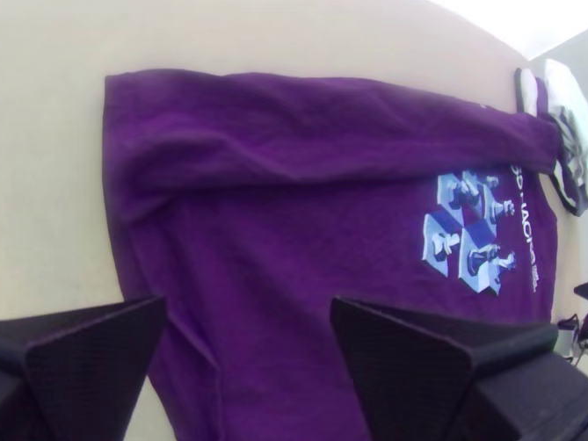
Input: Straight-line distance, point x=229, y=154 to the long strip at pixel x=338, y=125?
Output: 11 centimetres
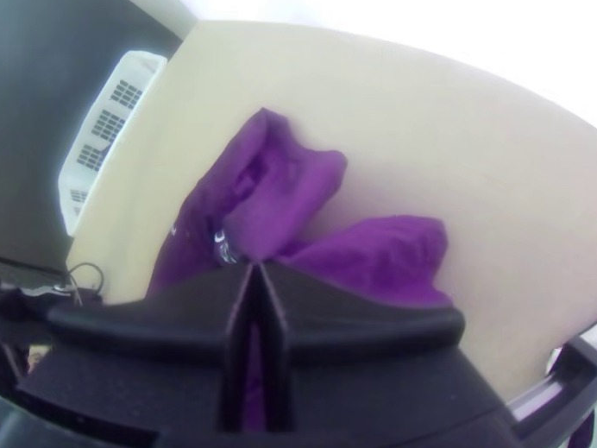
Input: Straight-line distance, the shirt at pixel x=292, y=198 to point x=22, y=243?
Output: 140 centimetres
